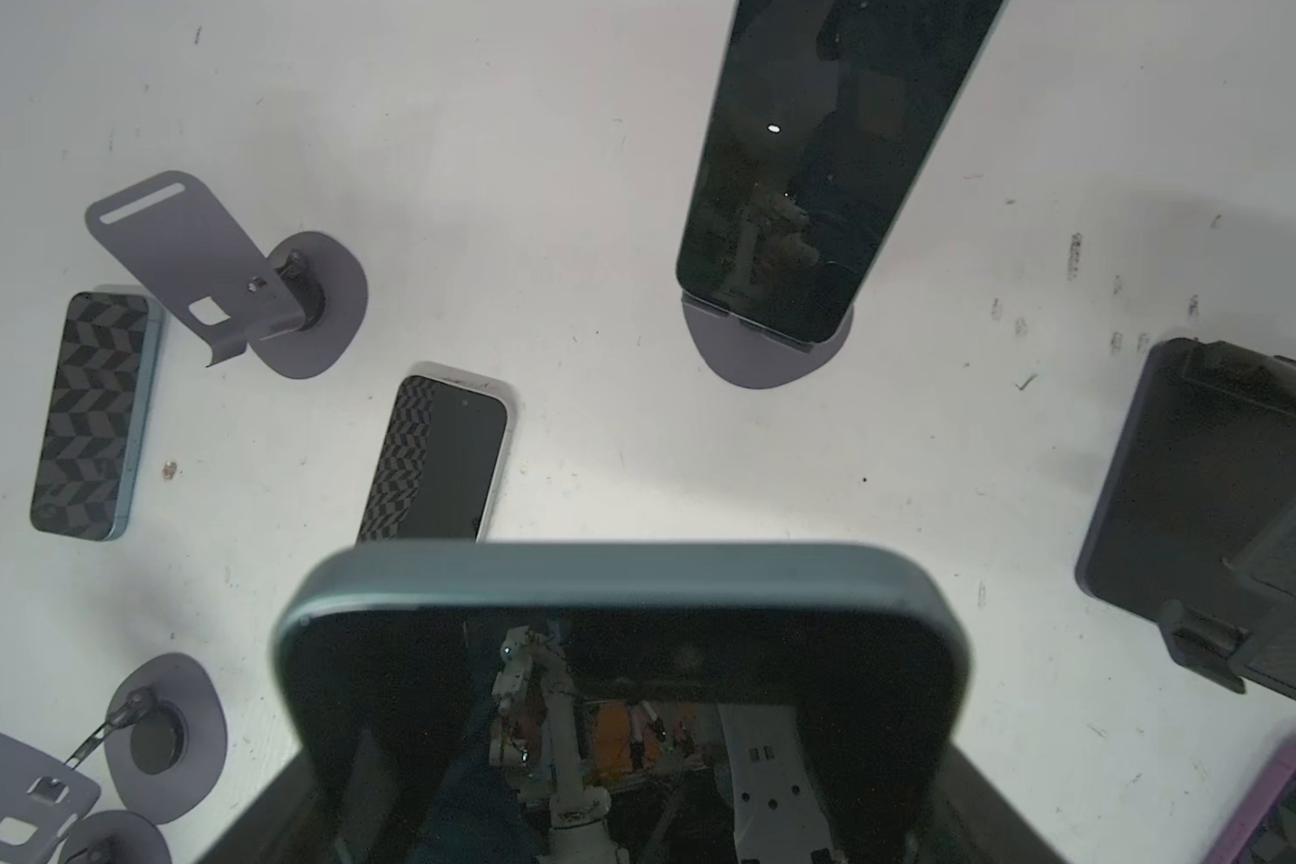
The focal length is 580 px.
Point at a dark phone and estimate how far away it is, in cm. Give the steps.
Pixel: (449, 423)
Edge pixels: (380, 455), (493, 485)
Size in the image = sqrt((493 - 380)^2 + (485 - 455)^2) = 117 px
True size: about 6.9 cm
Depth = focal length * true size / size in the image = 580 * 6.9 / 117 = 34.2 cm
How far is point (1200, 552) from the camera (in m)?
0.245
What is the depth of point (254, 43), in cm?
40.4
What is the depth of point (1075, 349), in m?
0.273
